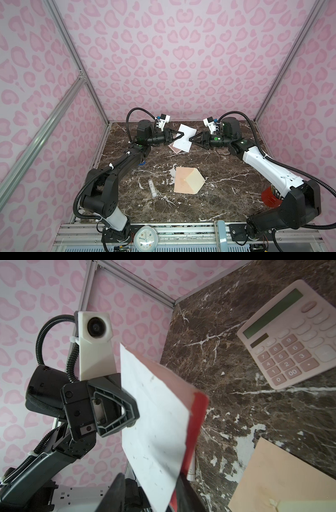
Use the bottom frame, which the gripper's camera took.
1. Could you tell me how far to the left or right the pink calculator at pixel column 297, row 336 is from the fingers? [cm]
Right by 26.0 cm
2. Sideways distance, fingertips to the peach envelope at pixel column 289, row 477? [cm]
Right by 23.4 cm
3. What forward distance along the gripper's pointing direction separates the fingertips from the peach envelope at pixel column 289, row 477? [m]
~0.080 m
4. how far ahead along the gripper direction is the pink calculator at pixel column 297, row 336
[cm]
~19.0 cm
